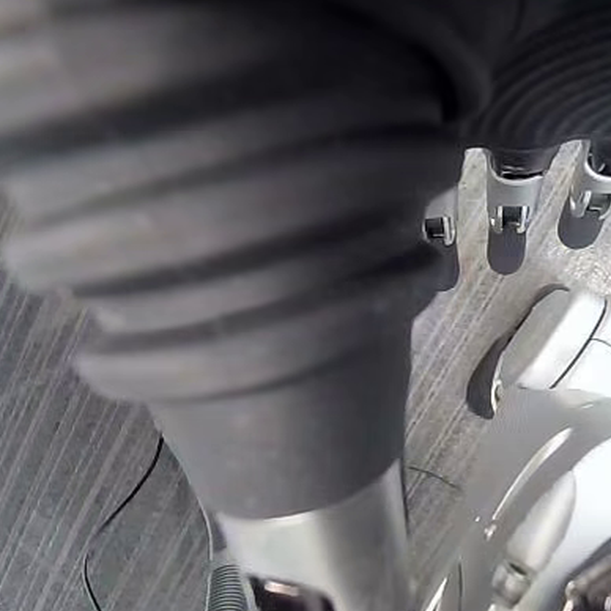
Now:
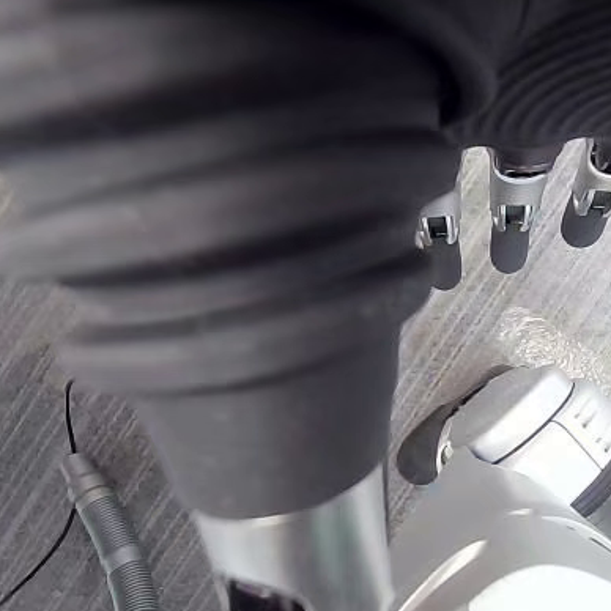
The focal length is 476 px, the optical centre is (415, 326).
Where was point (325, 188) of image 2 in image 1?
on the gripper
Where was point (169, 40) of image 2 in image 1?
on the gripper
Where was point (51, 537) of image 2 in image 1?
[144, 465]
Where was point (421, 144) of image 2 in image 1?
on the gripper
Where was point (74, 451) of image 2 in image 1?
hidden
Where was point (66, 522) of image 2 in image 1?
[156, 450]
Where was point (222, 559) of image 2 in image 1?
on the gripper
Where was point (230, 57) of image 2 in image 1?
on the gripper
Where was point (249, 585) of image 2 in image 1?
on the gripper
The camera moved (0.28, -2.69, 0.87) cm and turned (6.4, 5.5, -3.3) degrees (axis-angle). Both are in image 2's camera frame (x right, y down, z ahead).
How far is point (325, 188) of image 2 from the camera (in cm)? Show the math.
In image 1: it moves with the camera, so can't triangulate
Estimated depth ~ 5.2 cm
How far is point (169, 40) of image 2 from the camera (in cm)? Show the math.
In image 1: it moves with the camera, so can't triangulate
Estimated depth ~ 4.2 cm
